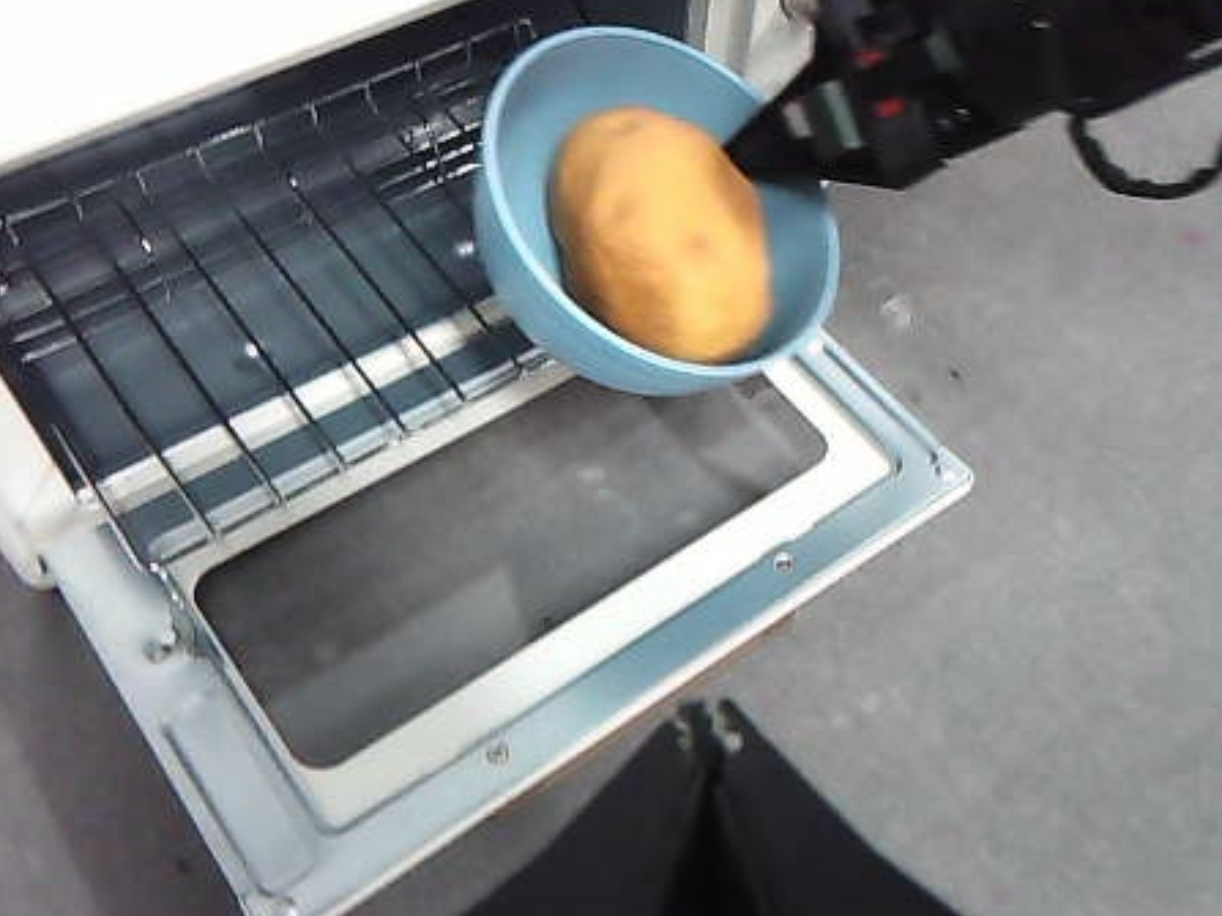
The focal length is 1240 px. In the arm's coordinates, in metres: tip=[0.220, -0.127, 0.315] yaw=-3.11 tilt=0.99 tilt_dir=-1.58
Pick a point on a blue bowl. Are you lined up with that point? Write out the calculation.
Blue bowl: pixel (580, 72)
Spot straight below the gripper: below the picture
Error right in the picture ≈ -0.034 m
Error up in the picture ≈ 0.310 m
Picture right, in the arm's axes = (cos(yaw), sin(yaw)) = (cos(-3.11), sin(-3.11)) = (-1.000, -0.032)
Picture up, in the arm's axes = (-sin(yaw), cos(yaw)) = (0.032, -1.000)
Move = error right * picture right + error up * picture up = -0.034 * (-1.000, -0.032) + 0.310 * (0.032, -1.000) = (0.044, -0.309) m
New position = tip + move = (0.220, -0.127) + (0.044, -0.309) = (0.264, -0.436) m
Length of the move = sqrt(0.044^2 + (-0.309)^2) = 0.312 m
Lined up (within 0.02 m)? 0.312 >= 0.02, so no
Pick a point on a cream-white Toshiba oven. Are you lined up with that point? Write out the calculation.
Cream-white Toshiba oven: pixel (323, 460)
Spot straight below the gripper: below the picture
Error right in the picture ≈ -0.130 m
Error up in the picture ≈ 0.237 m
Picture right, in the arm's axes = (cos(yaw), sin(yaw)) = (cos(-3.11), sin(-3.11)) = (-1.000, -0.032)
Picture up, in the arm's axes = (-sin(yaw), cos(yaw)) = (0.032, -1.000)
Move = error right * picture right + error up * picture up = -0.130 * (-1.000, -0.032) + 0.237 * (0.032, -1.000) = (0.138, -0.233) m
New position = tip + move = (0.220, -0.127) + (0.138, -0.233) = (0.358, -0.360) m
Length of the move = sqrt(0.138^2 + (-0.233)^2) = 0.271 m
Lined up (within 0.02 m)? 0.271 >= 0.02, so no
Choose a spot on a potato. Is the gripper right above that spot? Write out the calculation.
Potato: pixel (660, 222)
Spot straight below the gripper: below the picture
Error right in the picture ≈ -0.007 m
Error up in the picture ≈ 0.264 m
Picture right, in the arm's axes = (cos(yaw), sin(yaw)) = (cos(-3.11), sin(-3.11)) = (-1.000, -0.032)
Picture up, in the arm's axes = (-sin(yaw), cos(yaw)) = (0.032, -1.000)
Move = error right * picture right + error up * picture up = -0.007 * (-1.000, -0.032) + 0.264 * (0.032, -1.000) = (0.015, -0.264) m
New position = tip + move = (0.220, -0.127) + (0.015, -0.264) = (0.235, -0.391) m
Length of the move = sqrt(0.015^2 + (-0.264)^2) = 0.264 m
Lined up (within 0.02 m)? 0.264 >= 0.02, so no
